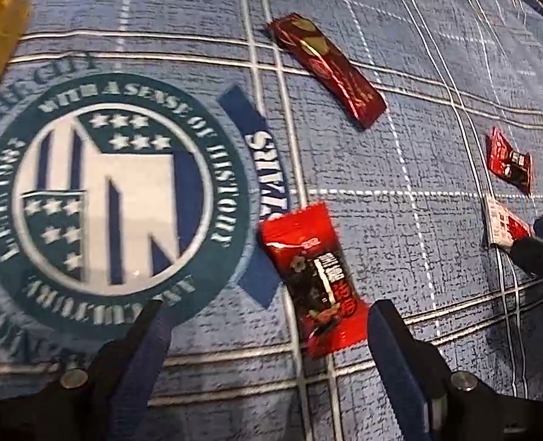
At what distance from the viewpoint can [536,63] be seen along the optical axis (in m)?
0.37

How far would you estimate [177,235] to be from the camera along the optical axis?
0.15 m

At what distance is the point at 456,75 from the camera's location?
26.2 centimetres

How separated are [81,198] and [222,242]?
0.06 m

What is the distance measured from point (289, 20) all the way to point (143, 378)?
0.20 meters

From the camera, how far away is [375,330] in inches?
4.03

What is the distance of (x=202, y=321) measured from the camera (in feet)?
0.46

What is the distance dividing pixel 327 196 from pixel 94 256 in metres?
0.11

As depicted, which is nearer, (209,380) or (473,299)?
(209,380)

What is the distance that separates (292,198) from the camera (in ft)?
0.56

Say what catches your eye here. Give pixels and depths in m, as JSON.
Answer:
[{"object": "white-and-red packet", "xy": [503, 226], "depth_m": 0.215}, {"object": "long red bar", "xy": [325, 77], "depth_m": 0.192}, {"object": "red-and-black packet", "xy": [307, 280], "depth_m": 0.150}]

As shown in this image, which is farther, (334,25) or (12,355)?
(334,25)

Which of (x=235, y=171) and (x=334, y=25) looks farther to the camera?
(x=334, y=25)

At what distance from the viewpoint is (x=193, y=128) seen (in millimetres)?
162

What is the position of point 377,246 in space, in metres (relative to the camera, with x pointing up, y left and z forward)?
(-0.013, -0.053, 0.180)

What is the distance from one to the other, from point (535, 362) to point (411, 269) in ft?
0.47

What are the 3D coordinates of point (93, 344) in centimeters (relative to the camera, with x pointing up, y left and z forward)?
(-4.6, 6.6, 12.1)

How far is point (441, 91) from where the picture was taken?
0.791 ft
